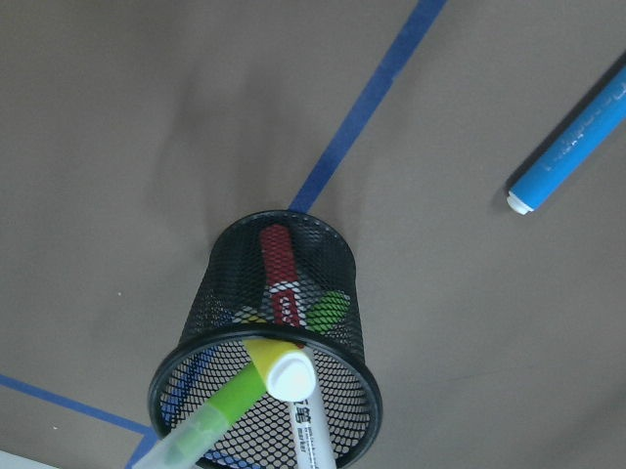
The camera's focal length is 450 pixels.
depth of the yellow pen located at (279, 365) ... 0.14m.
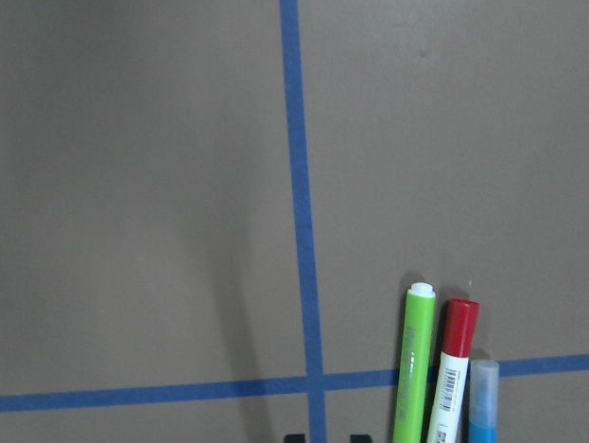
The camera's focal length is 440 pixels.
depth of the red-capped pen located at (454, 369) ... 0.25m.
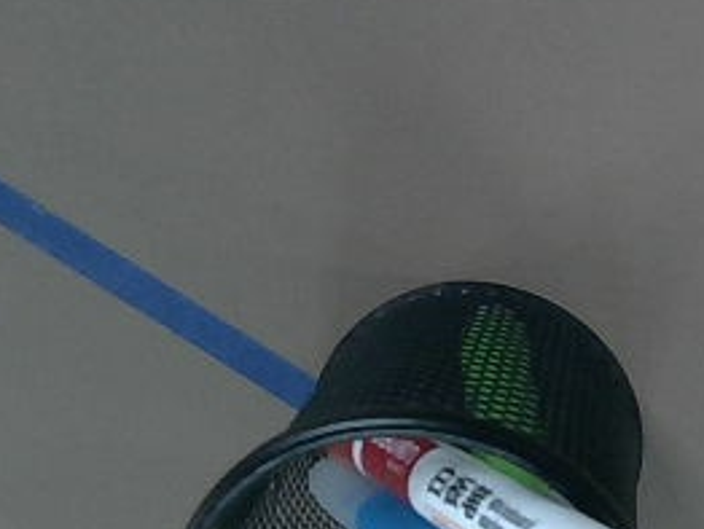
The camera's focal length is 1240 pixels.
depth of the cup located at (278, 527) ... 0.28m.
